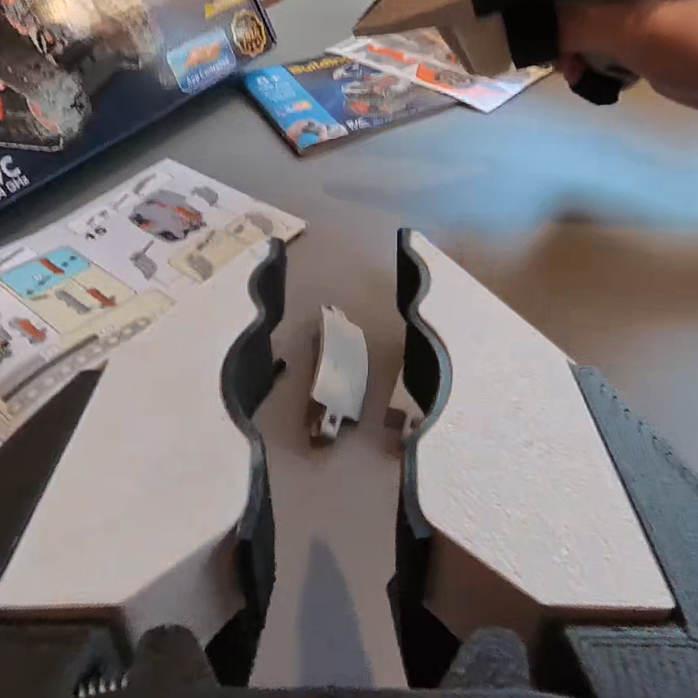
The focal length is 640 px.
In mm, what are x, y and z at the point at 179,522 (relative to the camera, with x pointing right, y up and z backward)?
(-19, -19, -74)

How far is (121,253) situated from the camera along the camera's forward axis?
0.345m

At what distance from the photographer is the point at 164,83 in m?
0.404

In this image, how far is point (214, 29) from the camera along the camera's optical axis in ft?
1.388

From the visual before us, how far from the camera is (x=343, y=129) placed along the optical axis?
41.1cm

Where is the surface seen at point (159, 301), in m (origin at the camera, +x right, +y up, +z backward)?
(-0.095, 0.026, -0.315)

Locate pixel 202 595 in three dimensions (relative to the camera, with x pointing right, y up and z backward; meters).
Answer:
(-0.016, -0.026, -0.072)

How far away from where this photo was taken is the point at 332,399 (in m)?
0.256

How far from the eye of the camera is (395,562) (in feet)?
0.730

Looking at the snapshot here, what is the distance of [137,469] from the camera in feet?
0.261

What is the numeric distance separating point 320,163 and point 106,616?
1.187 feet

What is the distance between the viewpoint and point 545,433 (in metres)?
0.085

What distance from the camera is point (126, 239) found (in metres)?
0.353
